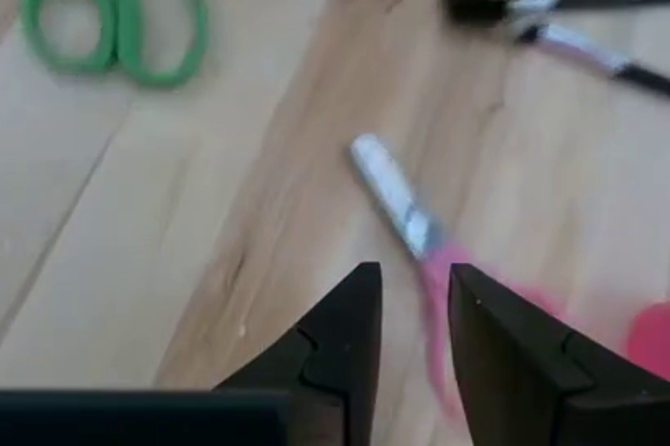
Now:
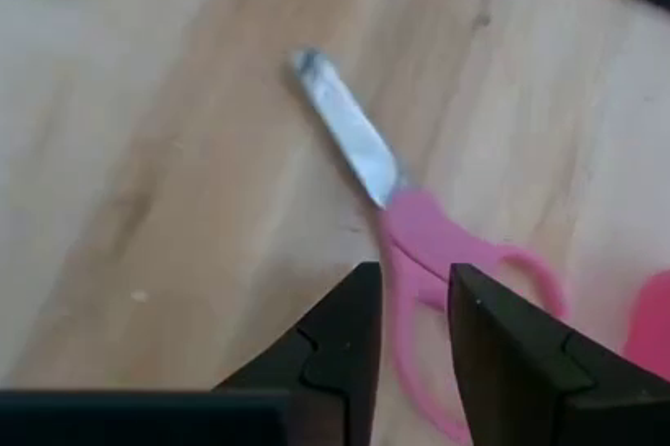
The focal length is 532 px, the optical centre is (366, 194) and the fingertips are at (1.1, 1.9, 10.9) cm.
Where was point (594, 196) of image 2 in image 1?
[591, 246]
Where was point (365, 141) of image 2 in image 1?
[409, 206]
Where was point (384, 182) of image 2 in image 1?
[424, 238]
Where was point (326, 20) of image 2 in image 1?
[376, 110]
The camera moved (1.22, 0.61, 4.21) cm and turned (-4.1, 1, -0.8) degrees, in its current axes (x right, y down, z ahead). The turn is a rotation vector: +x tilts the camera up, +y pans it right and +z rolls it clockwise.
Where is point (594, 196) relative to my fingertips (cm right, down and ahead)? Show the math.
In image 1: (591, 246)
Lens distortion: small
Corrected for the turn = (591, 246) rotated by (4.1, -1, 0.8) degrees = (579, 211)
Disparity in x = 579 - 594 = -15 px
Pixels from centre = 579 - 366 = 213 px
Depth = (focal length × move right - pixels from centre × move ahead) / disparity = (532 × 1.22 - 213 × 4.21) / (-15) = (649.04 - 896.73) / (-15) = -247.69 / (-15) = 16.5 cm
Right of the camera = (x - centre x) × depth / focal length = (594 - 366) × 16.5 / 532 = 7.1 cm
Down from the camera = (y - centre y) × depth / focal length = (196 - 194) × 16.5 / 532 = 0.1 cm
From the fingertips = (right, down, depth) - fingertips = (7.1, 0.1, 16.5) - (1.1, 1.9, 10.9) = (6.0, -1.8, 5.6) cm
Is that point where the fingertips would close? no
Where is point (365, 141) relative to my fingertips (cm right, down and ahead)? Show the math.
In image 1: (409, 206)
Lens distortion: small
Corrected for the turn = (409, 206) rotated by (4.1, -1, 0.8) degrees = (400, 168)
Disparity in x = 400 - 365 = 35 px
Pixels from centre = 400 - 366 = 34 px
Depth = (focal length × move right - pixels from centre × move ahead) / disparity = (532 × 1.22 - 34 × 4.21) / 35 = (649.04 - 143.14) / 35 = 505.9 / 35 = 14.5 cm
Right of the camera = (x - centre x) × depth / focal length = (365 - 366) × 14.5 / 532 = 0.0 cm
Down from the camera = (y - centre y) × depth / focal length = (141 - 194) × 14.5 / 532 = -1.4 cm
From the fingertips = (right, down, depth) - fingertips = (0.0, -1.4, 14.5) - (1.1, 1.9, 10.9) = (-1.1, -3.3, 3.6) cm
Is that point where the fingertips would close? no
